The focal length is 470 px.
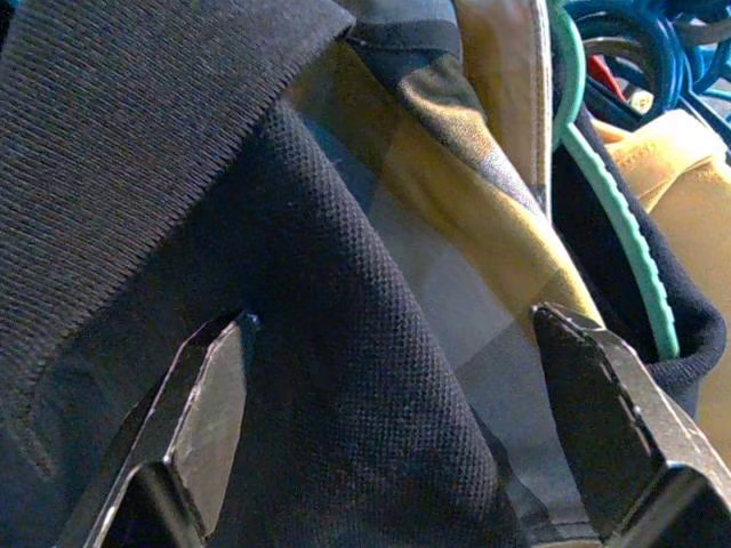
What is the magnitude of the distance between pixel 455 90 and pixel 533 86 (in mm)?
23

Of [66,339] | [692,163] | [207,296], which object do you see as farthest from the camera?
[692,163]

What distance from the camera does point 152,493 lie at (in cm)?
6.4

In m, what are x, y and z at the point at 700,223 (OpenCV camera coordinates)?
(0.133, -0.020, 0.183)

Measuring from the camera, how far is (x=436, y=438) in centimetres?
9.2

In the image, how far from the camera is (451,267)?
12.2 cm

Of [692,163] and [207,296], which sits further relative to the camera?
[692,163]

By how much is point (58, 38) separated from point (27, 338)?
0.05 metres

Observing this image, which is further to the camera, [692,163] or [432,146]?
[692,163]

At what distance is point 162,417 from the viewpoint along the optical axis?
0.07 meters

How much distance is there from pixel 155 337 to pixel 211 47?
65 mm

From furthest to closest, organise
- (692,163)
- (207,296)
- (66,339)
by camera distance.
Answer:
(692,163) → (207,296) → (66,339)

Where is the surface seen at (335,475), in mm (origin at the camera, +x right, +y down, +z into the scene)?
(-7, 43, 98)

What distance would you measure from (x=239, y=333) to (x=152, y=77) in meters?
0.05

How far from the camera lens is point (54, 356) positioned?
0.08 metres

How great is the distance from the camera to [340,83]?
0.12m

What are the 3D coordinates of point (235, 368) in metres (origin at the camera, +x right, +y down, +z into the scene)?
(-0.026, 0.019, 0.092)

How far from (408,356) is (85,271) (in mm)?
60

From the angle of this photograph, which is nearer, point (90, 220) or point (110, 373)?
point (90, 220)

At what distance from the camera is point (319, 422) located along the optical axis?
9.8 centimetres

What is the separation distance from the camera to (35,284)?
2.97 inches

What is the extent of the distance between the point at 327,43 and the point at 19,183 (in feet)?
0.20

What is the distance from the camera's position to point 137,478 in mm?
62
